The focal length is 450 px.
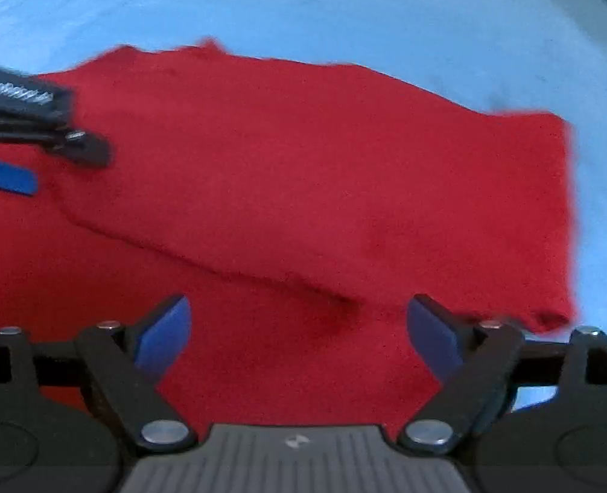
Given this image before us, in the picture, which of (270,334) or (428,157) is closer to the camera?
(270,334)

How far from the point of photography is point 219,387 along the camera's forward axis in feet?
0.504

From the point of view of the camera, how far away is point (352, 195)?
0.680 ft

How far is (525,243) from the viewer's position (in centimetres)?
18.6

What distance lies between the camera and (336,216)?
0.199 m

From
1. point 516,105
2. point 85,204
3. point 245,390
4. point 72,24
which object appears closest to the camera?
point 245,390

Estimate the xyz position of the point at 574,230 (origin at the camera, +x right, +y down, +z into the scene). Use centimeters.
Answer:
(13.2, -0.5, 18.9)

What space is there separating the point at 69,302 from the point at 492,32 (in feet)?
1.198

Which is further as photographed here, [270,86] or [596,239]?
[270,86]

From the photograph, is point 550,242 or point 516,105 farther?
point 516,105

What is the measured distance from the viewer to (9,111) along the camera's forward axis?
144 mm

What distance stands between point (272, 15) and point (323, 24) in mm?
51

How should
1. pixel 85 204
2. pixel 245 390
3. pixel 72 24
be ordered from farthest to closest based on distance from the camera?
pixel 72 24
pixel 85 204
pixel 245 390

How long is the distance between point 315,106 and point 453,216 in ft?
0.358

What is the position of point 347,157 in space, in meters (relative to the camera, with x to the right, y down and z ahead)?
(0.022, -0.045, 0.224)

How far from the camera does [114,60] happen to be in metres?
0.315

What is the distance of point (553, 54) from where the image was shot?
29.5 centimetres

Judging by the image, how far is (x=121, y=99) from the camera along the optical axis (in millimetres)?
274

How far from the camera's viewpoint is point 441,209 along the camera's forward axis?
20.0 cm

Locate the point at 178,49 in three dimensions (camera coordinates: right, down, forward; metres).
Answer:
(-0.100, -0.156, 0.322)

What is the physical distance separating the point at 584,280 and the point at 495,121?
11.4 cm

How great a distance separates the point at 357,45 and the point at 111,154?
198 mm

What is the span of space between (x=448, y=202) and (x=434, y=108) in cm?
7.7
